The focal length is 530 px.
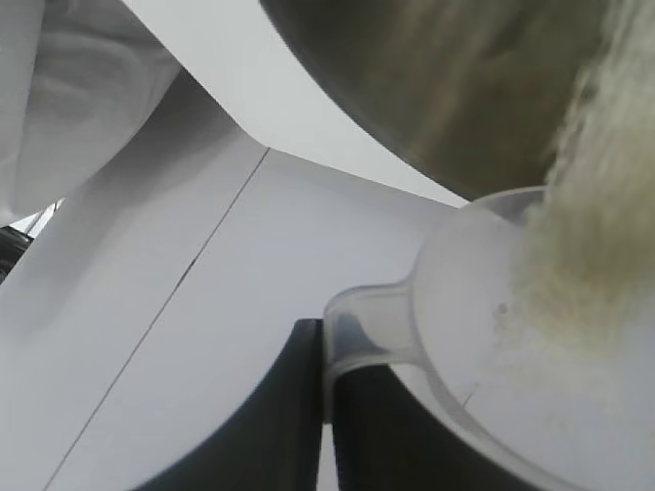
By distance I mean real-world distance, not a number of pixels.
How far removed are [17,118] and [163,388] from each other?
39.5 centimetres

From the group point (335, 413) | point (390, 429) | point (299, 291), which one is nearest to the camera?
point (390, 429)

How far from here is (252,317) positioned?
2.131 feet

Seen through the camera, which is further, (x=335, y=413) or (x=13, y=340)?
(x=13, y=340)

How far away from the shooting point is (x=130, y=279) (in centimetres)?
82.0

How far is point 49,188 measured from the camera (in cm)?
77.4

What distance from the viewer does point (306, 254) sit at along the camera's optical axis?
0.657m

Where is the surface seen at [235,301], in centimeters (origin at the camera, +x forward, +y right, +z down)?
(67.7, -12.6, 8.8)

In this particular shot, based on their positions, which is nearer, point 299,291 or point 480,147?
point 480,147

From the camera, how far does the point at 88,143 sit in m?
0.797

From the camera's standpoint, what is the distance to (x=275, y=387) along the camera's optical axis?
0.089 meters

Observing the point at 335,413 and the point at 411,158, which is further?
the point at 411,158

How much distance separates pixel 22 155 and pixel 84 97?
0.118 m

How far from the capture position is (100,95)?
0.777 metres

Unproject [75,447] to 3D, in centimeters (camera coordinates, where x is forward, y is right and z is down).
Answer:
(71.2, -34.5, 28.8)

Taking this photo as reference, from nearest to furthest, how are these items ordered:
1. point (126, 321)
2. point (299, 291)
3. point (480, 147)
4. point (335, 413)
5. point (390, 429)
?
point (390, 429), point (335, 413), point (480, 147), point (299, 291), point (126, 321)

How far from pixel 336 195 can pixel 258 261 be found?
0.436 ft

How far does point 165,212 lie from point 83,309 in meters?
0.201

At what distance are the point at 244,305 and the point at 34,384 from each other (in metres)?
0.406

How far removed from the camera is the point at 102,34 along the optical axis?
2.430 feet

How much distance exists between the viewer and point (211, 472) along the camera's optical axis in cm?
6.4

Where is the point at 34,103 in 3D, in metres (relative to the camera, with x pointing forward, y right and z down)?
(0.702, -0.395, -0.169)

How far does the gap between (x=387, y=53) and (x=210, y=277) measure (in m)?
0.589
